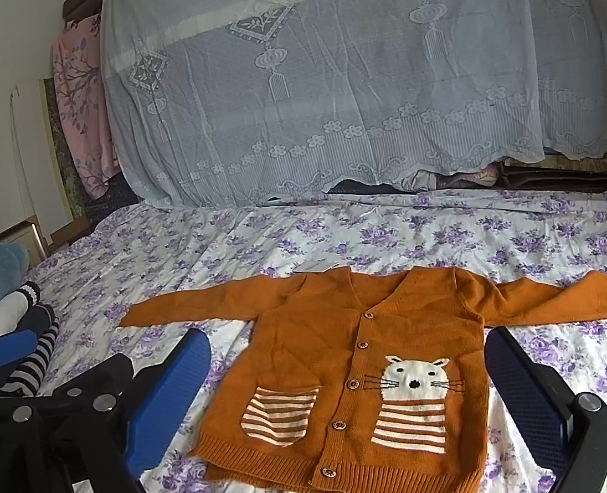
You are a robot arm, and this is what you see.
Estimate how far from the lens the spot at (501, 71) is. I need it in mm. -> 626 mm.
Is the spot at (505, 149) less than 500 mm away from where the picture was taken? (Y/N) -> N.
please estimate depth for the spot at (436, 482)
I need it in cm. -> 21.7 cm.
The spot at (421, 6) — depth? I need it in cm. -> 66.5 cm.
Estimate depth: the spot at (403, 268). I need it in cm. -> 58.1 cm.
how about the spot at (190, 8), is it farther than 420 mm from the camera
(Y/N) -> Y.
